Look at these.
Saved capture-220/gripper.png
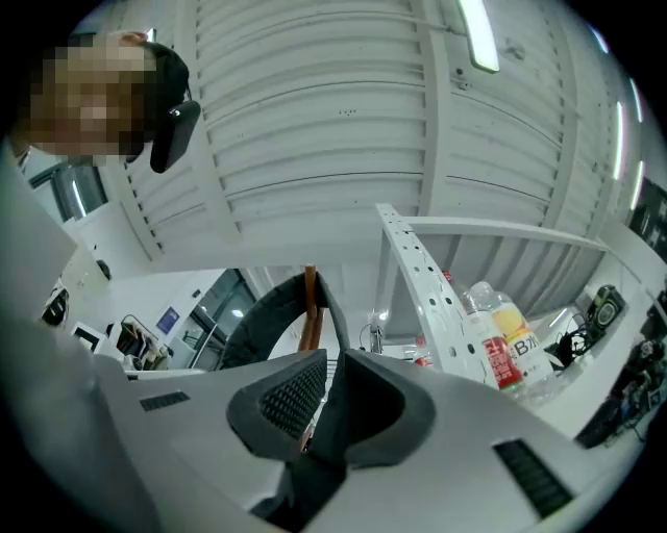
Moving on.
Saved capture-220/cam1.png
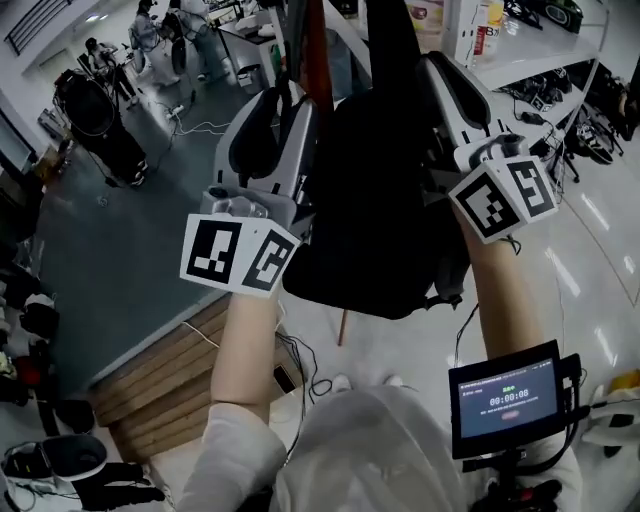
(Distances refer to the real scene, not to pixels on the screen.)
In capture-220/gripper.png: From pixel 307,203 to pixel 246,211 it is 0.6 metres.
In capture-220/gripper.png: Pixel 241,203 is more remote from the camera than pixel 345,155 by 0.3 metres.
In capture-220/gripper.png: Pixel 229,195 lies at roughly 1.3 metres from the camera.
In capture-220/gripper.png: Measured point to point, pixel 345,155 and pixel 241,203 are 1.0 metres apart.
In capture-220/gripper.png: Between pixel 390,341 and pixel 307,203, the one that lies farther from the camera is pixel 307,203.
